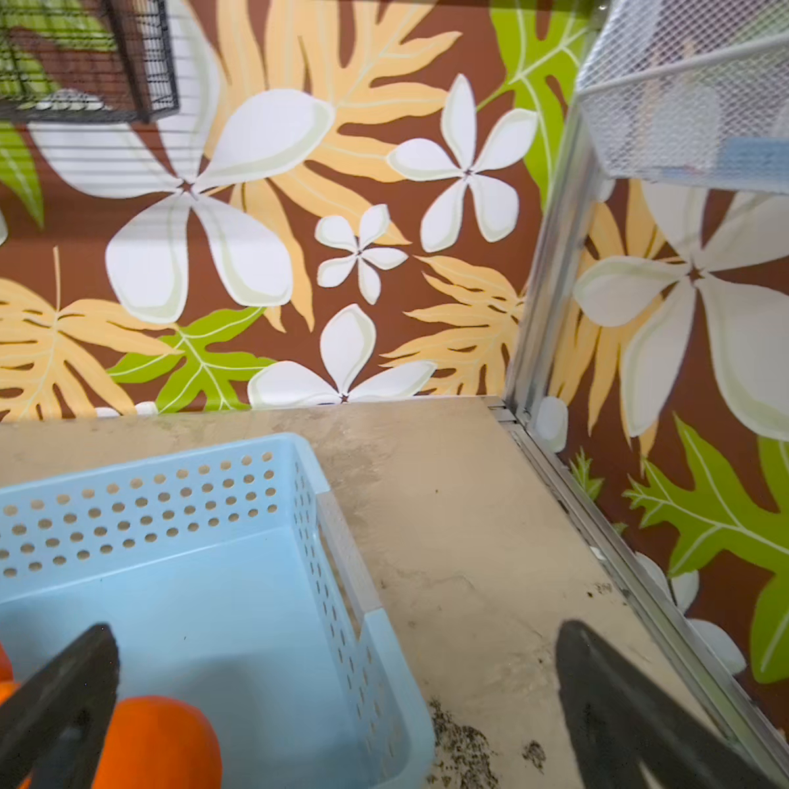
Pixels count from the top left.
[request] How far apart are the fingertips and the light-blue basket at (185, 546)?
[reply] 272mm.
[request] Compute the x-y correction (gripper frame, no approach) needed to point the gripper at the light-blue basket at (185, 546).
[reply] Left by 115mm; down by 159mm.
